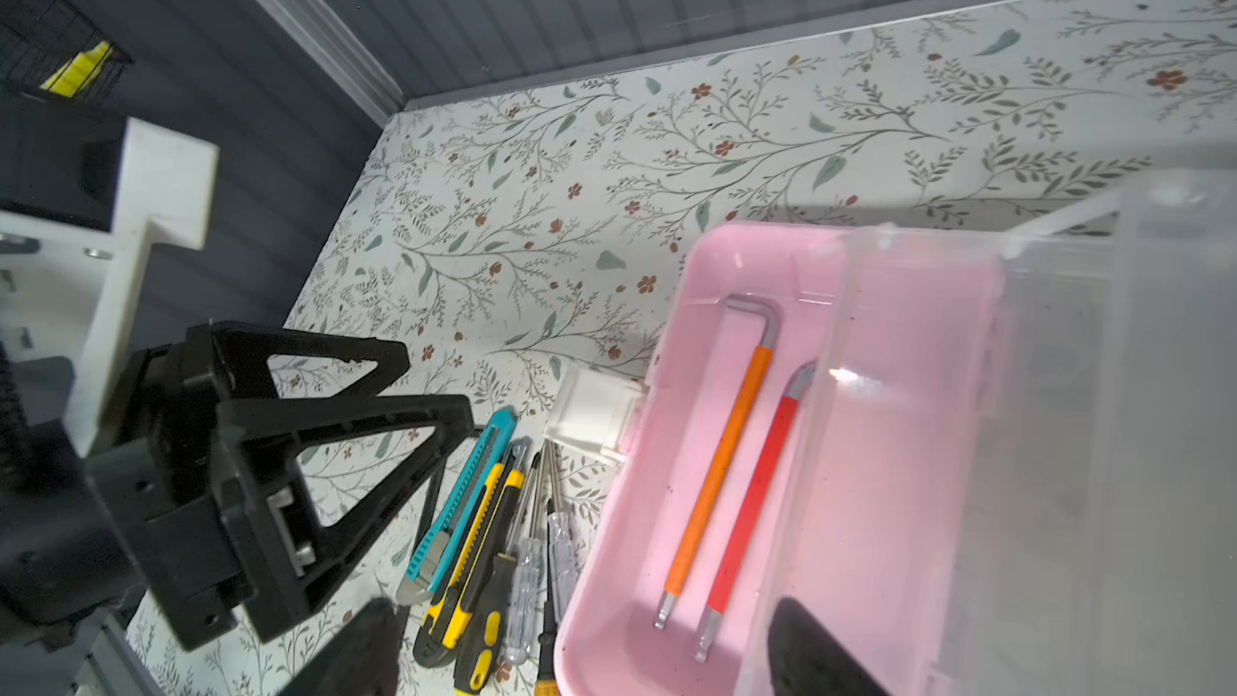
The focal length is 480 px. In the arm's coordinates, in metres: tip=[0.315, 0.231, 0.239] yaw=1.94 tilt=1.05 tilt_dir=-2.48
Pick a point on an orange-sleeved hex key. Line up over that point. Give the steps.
Orange-sleeved hex key: pixel (745, 302)
Where the gripper would land: (759, 635)
Offset right in the picture ≈ 0.027 m, after correcting for the viewing angle (in raw pixels, the point is left of the landing spot)
Offset up in the picture ≈ 0.195 m
Picture right, in the arm's axes = (cos(yaw), sin(yaw)) = (cos(1.94), sin(1.94)) = (-0.361, 0.933)
Picture up, in the arm's axes = (-sin(yaw), cos(yaw)) = (-0.933, -0.361)
Move = offset right × picture right + offset up × picture up = 0.027 × (-0.361, 0.933) + 0.195 × (-0.933, -0.361) = (-0.192, -0.045) m
New position = tip + move = (0.315, 0.231) + (-0.192, -0.045) = (0.123, 0.186) m
Length of the move = √((-0.192)² + (-0.045)²) = 0.197 m
Lined up to begin with (within 0.02 m)? 0.197 ≥ 0.02, so no
